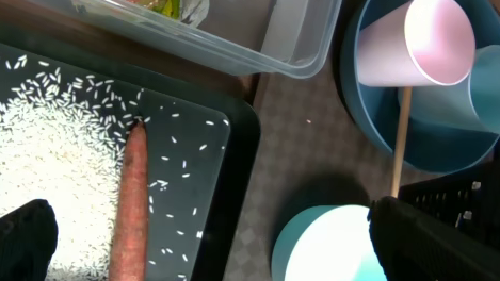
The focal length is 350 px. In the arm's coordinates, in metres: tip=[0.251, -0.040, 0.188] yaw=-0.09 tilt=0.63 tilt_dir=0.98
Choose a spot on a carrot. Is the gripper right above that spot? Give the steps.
Carrot: at (128, 251)
Where the gripper would land: (131, 156)
Error right in the picture ≈ -0.001 m
Error up in the picture ≈ -0.068 m
Picture right, in the arm's axes = (cos(yaw), sin(yaw)) = (cos(-0.09), sin(-0.09)) = (0.996, -0.090)
Picture up, in the arm's axes = (-sin(yaw), cos(yaw)) = (0.090, 0.996)
Move = error right * picture right + error up * picture up = -0.001 * (0.996, -0.090) + (-0.068) * (0.090, 0.996) = (-0.007, -0.068) m
Target = tip + move = (0.251, -0.040) + (-0.007, -0.068) = (0.244, -0.108) m
Distance to move = sqrt((-0.007)^2 + (-0.068)^2) = 0.068 m
Lined up (within 0.02 m)? 0.068 >= 0.02, so no
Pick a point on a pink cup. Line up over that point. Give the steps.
Pink cup: at (417, 44)
Where the gripper would land: (131, 156)
Error right in the picture ≈ 0.221 m
Error up in the picture ≈ 0.092 m
Picture right, in the arm's axes = (cos(yaw), sin(yaw)) = (cos(-0.09), sin(-0.09)) = (0.996, -0.090)
Picture up, in the arm's axes = (-sin(yaw), cos(yaw)) = (0.090, 0.996)
Move = error right * picture right + error up * picture up = 0.221 * (0.996, -0.090) + 0.092 * (0.090, 0.996) = (0.228, 0.072) m
Target = tip + move = (0.251, -0.040) + (0.228, 0.072) = (0.479, 0.032) m
Distance to move = sqrt(0.228^2 + 0.072^2) = 0.239 m
Lined up to begin with (within 0.02 m)? 0.239 >= 0.02, so no
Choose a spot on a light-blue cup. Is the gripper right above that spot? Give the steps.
Light-blue cup: at (498, 78)
Where the gripper would land: (131, 156)
Error right in the picture ≈ 0.323 m
Error up in the picture ≈ 0.069 m
Picture right, in the arm's axes = (cos(yaw), sin(yaw)) = (cos(-0.09), sin(-0.09)) = (0.996, -0.090)
Picture up, in the arm's axes = (-sin(yaw), cos(yaw)) = (0.090, 0.996)
Move = error right * picture right + error up * picture up = 0.323 * (0.996, -0.090) + 0.069 * (0.090, 0.996) = (0.328, 0.040) m
Target = tip + move = (0.251, -0.040) + (0.328, 0.040) = (0.579, 0.000) m
Distance to move = sqrt(0.328^2 + 0.040^2) = 0.330 m
Lined up (within 0.02 m)? 0.330 >= 0.02, so no
